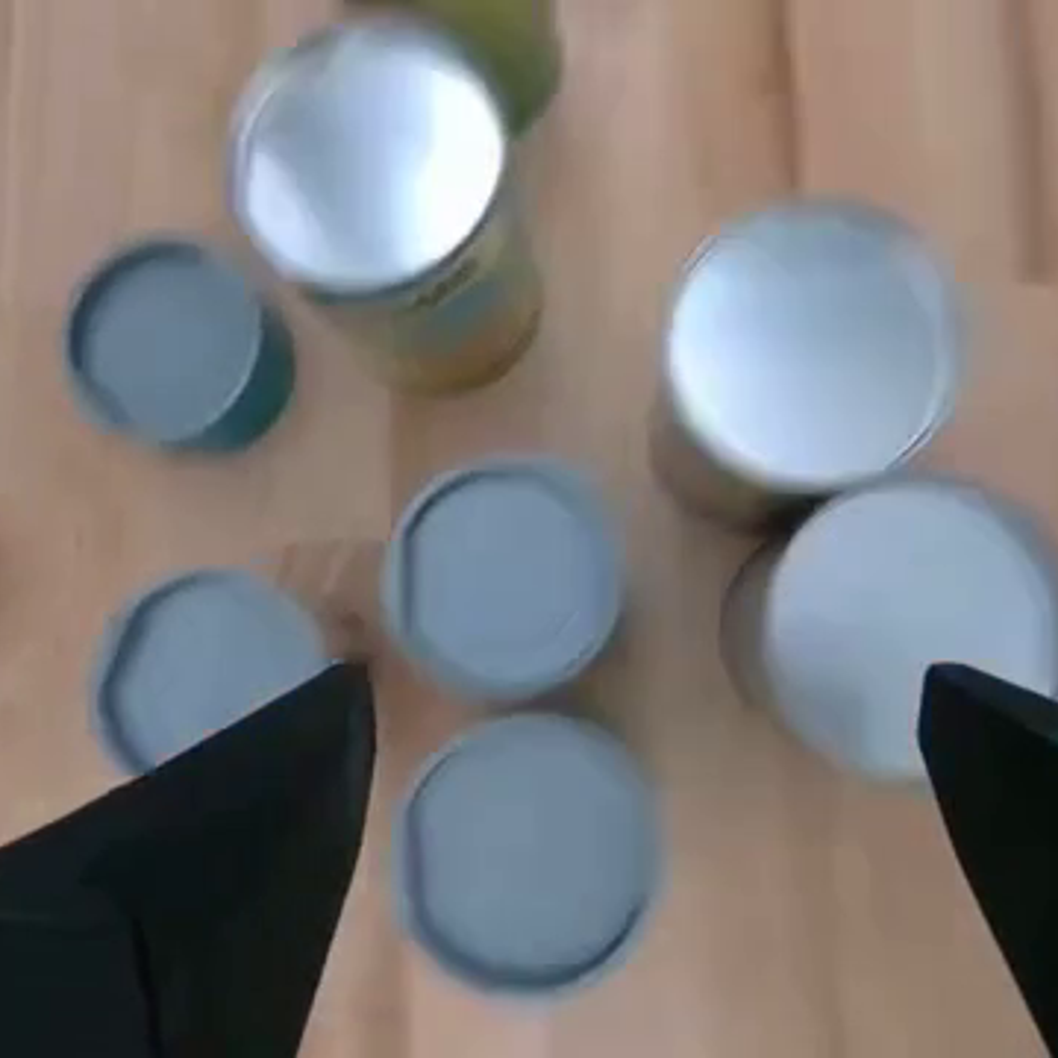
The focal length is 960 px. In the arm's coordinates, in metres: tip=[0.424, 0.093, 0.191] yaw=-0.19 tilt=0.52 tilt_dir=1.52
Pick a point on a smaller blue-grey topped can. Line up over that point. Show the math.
Smaller blue-grey topped can: at (177, 339)
Where the gripper would land: (657, 688)
Gap right in the image: about -0.147 m
Gap up in the image: about 0.107 m
Image right, in the arm's axes = (cos(yaw), sin(yaw)) = (cos(-0.19), sin(-0.19)) = (0.982, -0.189)
Image up, in the arm's axes = (-sin(yaw), cos(yaw)) = (0.189, 0.982)
Move = gap right * image right + gap up * image up = -0.147 * (0.982, -0.189) + 0.107 * (0.189, 0.982) = (-0.124, 0.133) m
Goal = tip + move = (0.424, 0.093) + (-0.124, 0.133) = (0.300, 0.226) m
Distance to move = sqrt((-0.124)^2 + 0.133^2) = 0.182 m
Lined up before the move (within 0.02 m)? 0.182 >= 0.02, so no
